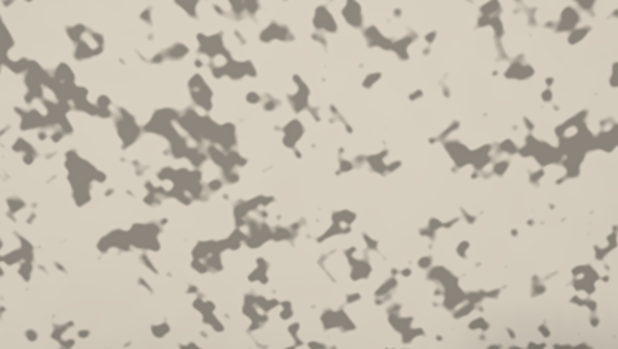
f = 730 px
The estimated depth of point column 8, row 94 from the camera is 0.132 m.
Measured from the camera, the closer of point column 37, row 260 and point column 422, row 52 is point column 422, row 52.
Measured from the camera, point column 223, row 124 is 0.129 m away.
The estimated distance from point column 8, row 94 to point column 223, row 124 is 0.037 m.
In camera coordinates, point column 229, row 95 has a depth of 0.127 m.
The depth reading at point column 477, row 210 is 0.128 m.
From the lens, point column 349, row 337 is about 0.140 m away.
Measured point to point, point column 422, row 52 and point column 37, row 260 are 0.080 m apart.
